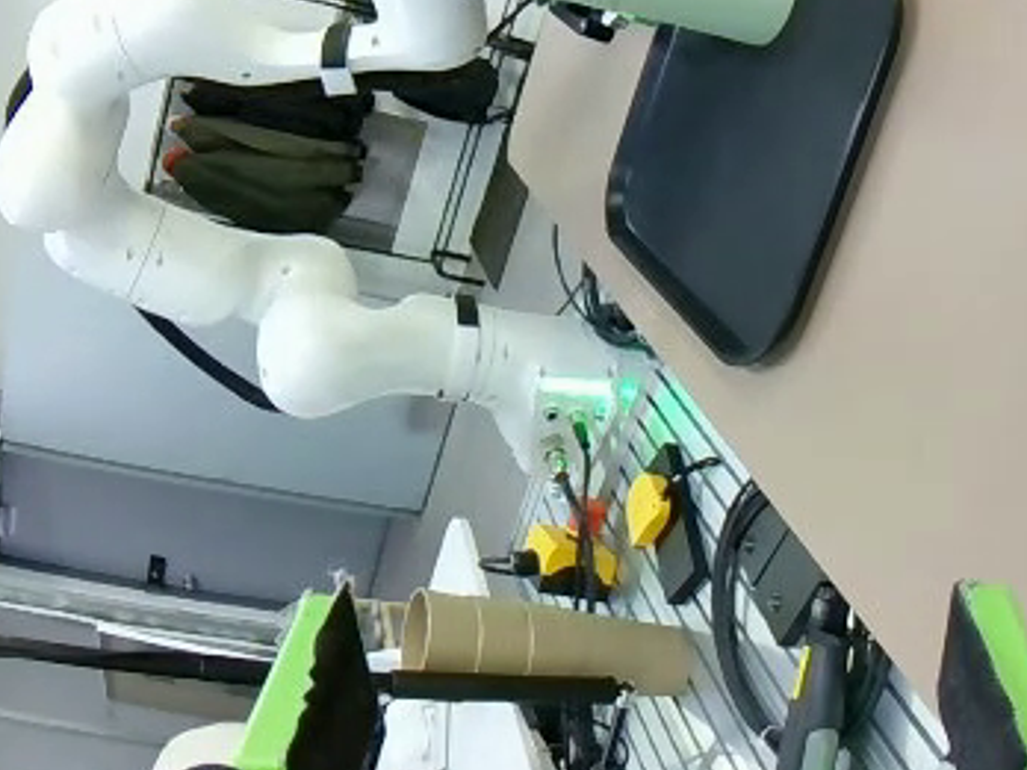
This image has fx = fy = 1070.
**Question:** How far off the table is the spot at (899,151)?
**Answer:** 0.000 m

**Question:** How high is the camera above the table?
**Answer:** 0.323 m

